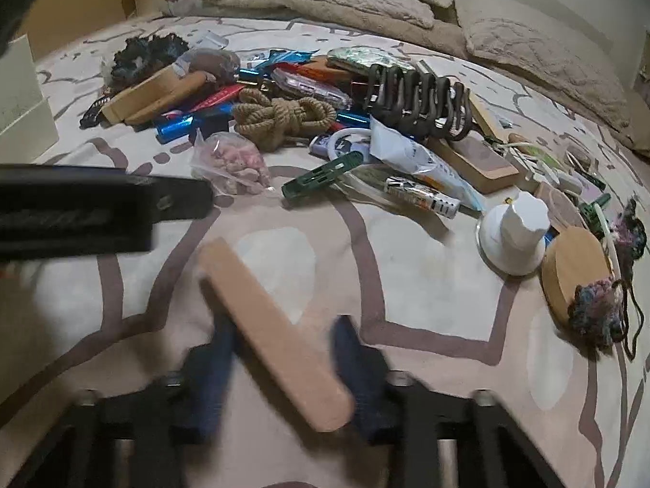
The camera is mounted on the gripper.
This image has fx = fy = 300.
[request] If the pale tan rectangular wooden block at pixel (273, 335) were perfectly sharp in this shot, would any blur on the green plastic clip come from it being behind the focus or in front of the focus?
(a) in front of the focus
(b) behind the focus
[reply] b
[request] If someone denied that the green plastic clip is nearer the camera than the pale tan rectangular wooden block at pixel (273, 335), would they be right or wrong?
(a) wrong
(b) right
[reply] b
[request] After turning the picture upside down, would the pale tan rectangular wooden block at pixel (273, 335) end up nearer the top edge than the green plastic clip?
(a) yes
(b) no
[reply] a
